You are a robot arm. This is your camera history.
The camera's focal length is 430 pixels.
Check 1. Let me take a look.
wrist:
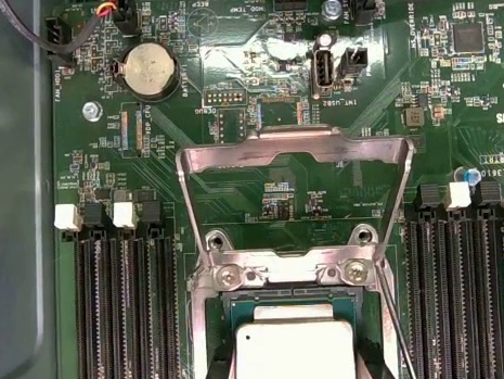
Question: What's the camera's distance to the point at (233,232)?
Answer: 164 millimetres.

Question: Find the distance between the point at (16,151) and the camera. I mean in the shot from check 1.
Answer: 150 millimetres.

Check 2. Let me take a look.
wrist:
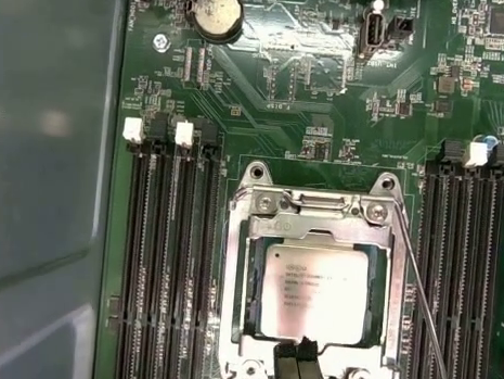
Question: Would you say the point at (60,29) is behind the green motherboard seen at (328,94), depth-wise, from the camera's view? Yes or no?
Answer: No.

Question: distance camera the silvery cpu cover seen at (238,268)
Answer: 183 millimetres.

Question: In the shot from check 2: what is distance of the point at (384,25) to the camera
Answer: 169 millimetres.

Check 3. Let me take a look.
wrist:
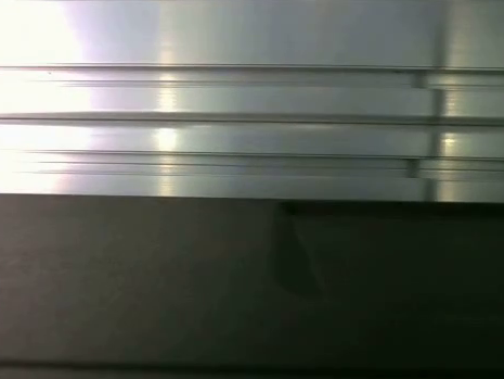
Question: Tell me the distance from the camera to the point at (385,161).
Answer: 244 millimetres.

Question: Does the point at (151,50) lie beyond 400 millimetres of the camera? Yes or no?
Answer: No.

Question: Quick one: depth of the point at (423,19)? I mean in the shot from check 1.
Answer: 162 millimetres.

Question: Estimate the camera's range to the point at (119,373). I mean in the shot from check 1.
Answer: 162 millimetres.

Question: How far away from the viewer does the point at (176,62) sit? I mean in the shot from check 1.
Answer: 163 millimetres.

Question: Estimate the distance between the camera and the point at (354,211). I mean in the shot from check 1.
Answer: 162 millimetres.

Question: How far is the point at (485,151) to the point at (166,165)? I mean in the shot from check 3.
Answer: 183 millimetres.

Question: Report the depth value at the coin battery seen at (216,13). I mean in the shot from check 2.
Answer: 179 millimetres.

